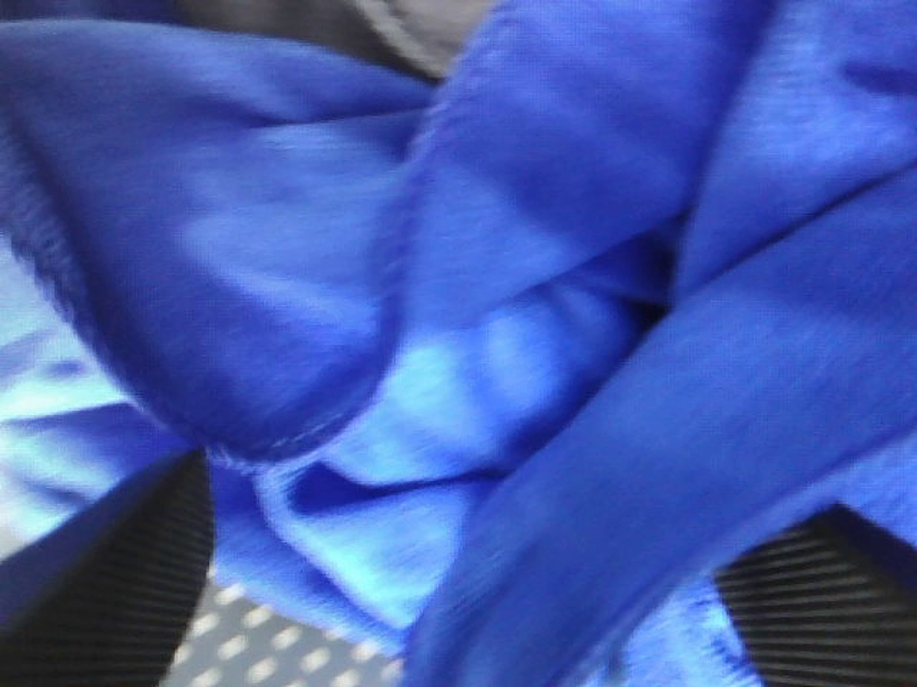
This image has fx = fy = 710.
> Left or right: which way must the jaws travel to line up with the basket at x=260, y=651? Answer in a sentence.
In this image, the basket at x=260, y=651 sits on the gripper's left.
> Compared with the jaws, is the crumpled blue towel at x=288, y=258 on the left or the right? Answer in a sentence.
Relative to my fingers, the crumpled blue towel at x=288, y=258 is on my left.
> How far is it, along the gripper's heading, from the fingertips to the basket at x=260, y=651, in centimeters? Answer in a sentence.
Depth-wise, along the approach, the basket at x=260, y=651 lies in front of the fingers by 5.0 cm.
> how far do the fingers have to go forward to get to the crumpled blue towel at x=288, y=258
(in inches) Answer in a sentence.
Along where the gripper points, the separation between its tips and the crumpled blue towel at x=288, y=258 is 1.2 in.
